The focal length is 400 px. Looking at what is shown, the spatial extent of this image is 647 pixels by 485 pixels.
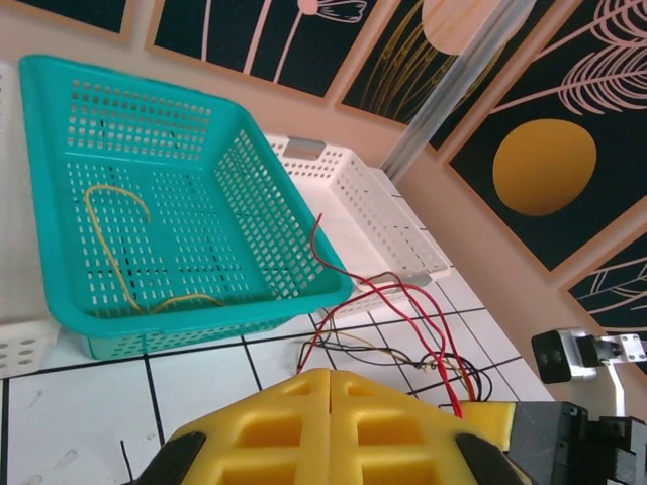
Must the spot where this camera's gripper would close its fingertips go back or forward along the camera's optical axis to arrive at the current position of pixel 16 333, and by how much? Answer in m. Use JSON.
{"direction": "forward", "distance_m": 0.153}

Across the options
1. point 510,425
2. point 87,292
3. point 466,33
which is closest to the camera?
point 510,425

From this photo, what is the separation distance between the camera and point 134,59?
1.809 feet

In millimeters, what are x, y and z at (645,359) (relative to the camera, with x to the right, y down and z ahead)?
(241, 85, 294)

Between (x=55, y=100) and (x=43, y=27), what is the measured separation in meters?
0.13

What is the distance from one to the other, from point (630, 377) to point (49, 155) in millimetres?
814

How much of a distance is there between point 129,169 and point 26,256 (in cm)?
18.4

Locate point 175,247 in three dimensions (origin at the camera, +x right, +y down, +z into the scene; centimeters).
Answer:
(-17.0, 0.3, 46.3)

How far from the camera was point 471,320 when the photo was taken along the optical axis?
0.68m

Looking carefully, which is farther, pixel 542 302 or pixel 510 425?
pixel 542 302

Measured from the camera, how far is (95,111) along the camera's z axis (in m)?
0.47

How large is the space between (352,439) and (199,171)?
1.856 feet

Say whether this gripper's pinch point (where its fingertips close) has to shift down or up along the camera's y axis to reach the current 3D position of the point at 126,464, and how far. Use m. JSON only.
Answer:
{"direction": "down", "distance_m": 0.130}

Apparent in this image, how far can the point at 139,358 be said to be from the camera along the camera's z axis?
0.36 meters

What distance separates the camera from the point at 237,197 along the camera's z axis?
0.54 meters

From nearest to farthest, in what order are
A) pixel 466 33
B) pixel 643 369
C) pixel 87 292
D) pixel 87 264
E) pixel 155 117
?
pixel 87 292, pixel 87 264, pixel 155 117, pixel 643 369, pixel 466 33

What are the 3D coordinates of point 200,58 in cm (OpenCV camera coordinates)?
(-17.9, -27.7, 59.0)

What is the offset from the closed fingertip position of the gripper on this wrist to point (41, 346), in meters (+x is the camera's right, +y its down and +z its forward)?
(-0.199, 0.038, 0.186)

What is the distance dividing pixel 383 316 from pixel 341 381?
49.6 centimetres

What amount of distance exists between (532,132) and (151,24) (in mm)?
659

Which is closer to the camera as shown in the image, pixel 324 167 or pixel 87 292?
pixel 87 292

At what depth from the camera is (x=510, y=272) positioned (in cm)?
76.2

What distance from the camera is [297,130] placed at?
2.539ft

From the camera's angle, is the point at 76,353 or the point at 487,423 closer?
the point at 487,423

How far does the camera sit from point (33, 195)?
293 mm

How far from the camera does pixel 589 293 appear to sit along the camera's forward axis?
66.1cm

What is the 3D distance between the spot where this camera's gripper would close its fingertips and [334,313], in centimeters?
39.3
